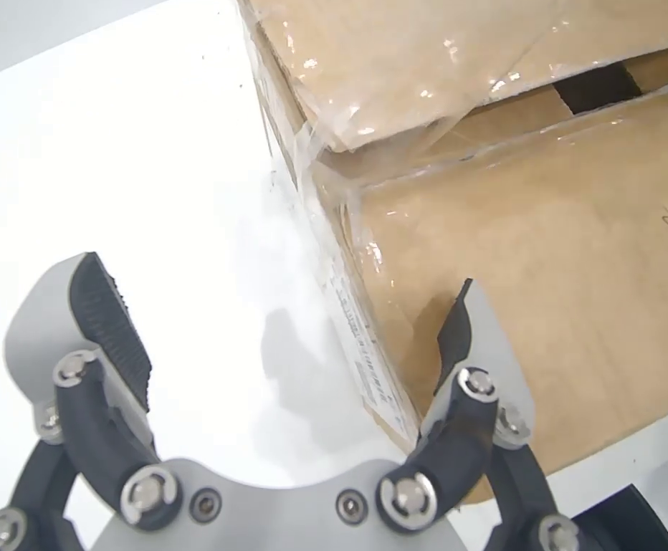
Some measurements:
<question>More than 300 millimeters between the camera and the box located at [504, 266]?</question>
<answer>no</answer>
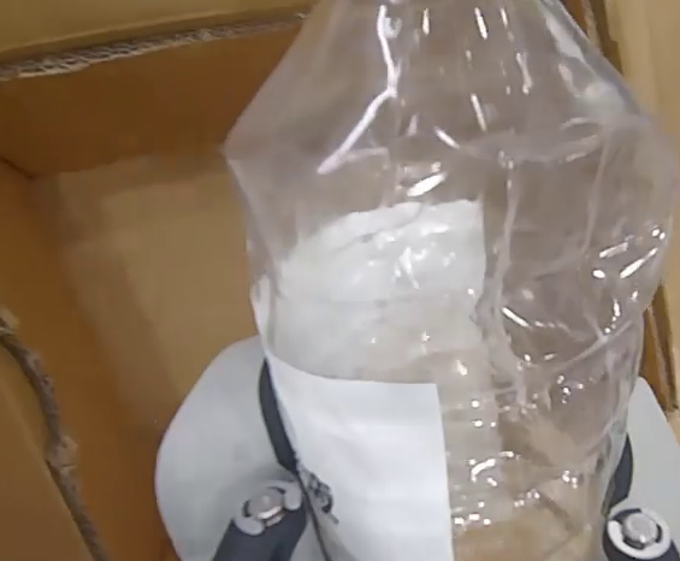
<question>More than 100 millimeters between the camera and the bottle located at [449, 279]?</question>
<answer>no</answer>
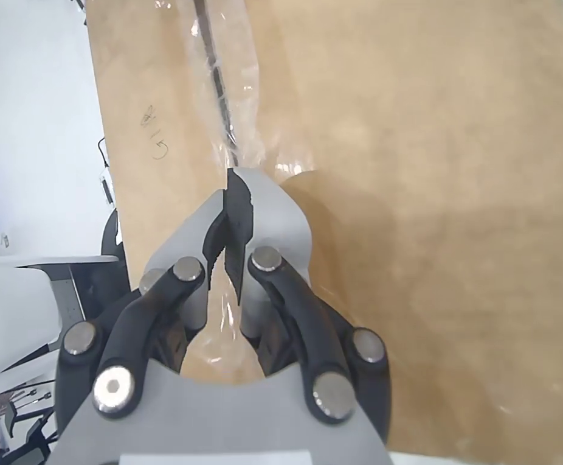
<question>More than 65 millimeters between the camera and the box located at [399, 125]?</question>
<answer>yes</answer>
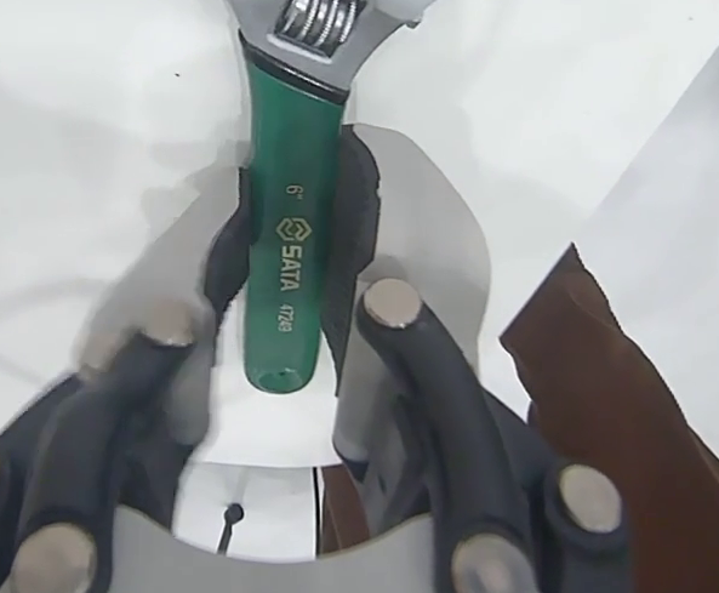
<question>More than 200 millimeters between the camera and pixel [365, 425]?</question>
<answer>no</answer>
